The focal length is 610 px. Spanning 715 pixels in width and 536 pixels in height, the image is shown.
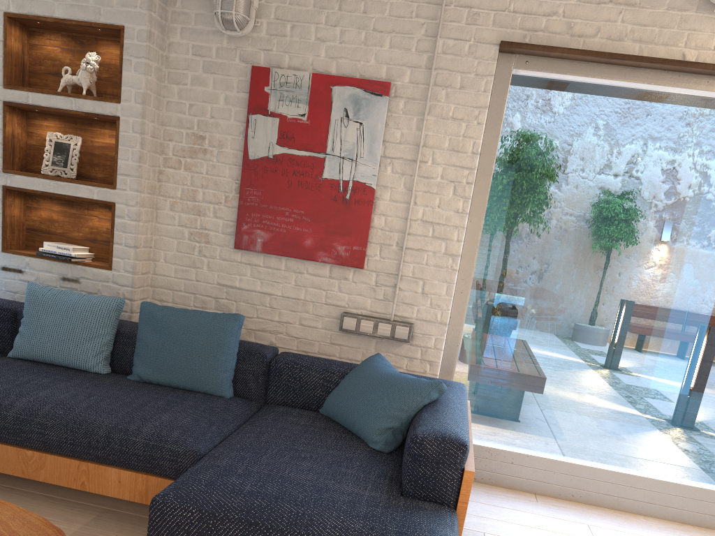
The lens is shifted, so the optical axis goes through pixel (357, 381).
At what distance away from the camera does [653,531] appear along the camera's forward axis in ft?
10.7

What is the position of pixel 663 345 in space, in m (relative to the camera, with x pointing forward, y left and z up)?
(3.29, -1.65, 0.20)

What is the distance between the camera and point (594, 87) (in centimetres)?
308

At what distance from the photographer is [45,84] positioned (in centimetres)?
343

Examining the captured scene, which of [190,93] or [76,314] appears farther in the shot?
[190,93]

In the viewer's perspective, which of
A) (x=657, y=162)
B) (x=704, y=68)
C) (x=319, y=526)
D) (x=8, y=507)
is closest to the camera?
(x=8, y=507)

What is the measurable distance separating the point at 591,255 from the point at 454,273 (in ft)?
2.40

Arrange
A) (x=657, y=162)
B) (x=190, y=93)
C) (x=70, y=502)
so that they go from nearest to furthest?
(x=70, y=502)
(x=657, y=162)
(x=190, y=93)

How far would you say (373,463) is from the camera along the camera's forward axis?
2.44 metres

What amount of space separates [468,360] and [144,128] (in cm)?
216

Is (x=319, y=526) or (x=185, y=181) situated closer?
(x=319, y=526)

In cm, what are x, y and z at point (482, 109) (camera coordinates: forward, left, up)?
(309, -64, 138)

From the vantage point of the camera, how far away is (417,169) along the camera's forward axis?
3184 millimetres

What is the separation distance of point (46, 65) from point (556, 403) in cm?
343

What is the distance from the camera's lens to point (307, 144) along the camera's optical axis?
3235mm

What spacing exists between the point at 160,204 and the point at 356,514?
92.3 inches

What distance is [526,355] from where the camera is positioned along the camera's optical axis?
3417mm

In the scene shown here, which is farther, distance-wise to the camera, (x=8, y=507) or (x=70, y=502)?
(x=70, y=502)

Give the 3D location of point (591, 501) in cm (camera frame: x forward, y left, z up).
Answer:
(347, -133, -68)

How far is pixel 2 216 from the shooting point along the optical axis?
3.45 m

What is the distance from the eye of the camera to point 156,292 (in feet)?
11.8

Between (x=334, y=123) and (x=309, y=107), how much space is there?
0.52ft

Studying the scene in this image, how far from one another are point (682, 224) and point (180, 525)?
112 inches
